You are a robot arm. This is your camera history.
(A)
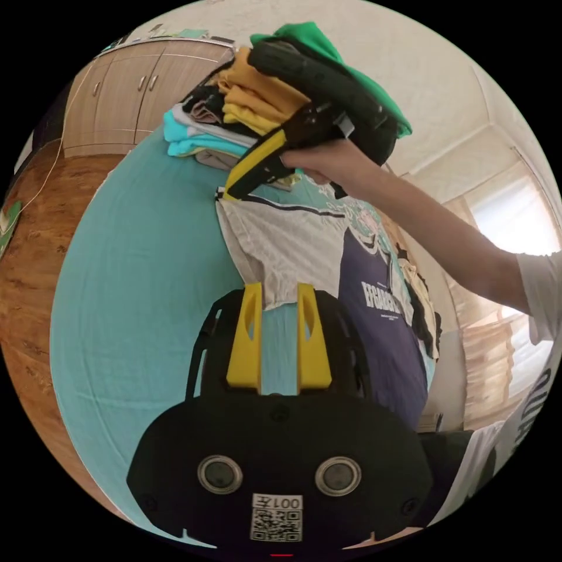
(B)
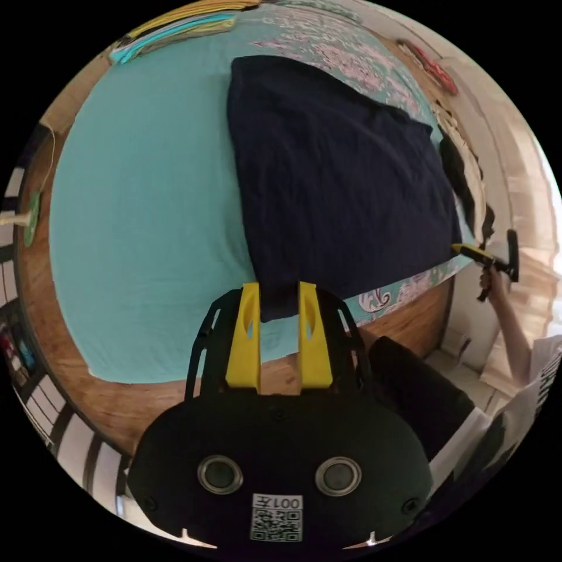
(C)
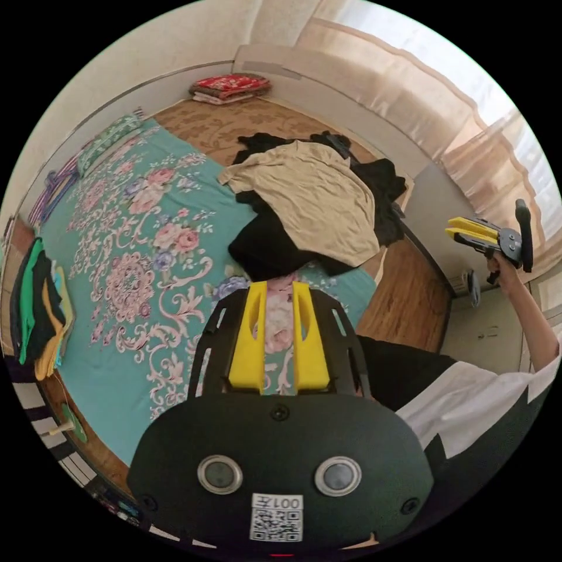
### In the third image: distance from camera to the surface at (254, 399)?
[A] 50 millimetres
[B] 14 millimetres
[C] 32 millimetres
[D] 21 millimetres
[A]

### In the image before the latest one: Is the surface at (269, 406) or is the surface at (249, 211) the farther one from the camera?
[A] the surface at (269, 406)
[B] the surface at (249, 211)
[B]

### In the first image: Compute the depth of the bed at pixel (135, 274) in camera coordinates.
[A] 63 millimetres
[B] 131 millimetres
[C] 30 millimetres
[B]

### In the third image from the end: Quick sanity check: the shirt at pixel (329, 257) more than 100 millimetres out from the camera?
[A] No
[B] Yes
[B]

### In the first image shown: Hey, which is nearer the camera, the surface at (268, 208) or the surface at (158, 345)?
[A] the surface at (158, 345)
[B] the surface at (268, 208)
[A]

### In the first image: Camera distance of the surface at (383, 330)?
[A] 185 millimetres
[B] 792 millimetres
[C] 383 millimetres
[C]

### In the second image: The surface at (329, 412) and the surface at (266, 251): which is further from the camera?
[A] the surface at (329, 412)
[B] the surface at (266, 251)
[B]

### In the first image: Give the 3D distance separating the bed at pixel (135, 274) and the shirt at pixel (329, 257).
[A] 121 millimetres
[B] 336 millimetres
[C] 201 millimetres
[B]

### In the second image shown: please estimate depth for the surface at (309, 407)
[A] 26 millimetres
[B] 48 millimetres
[B]

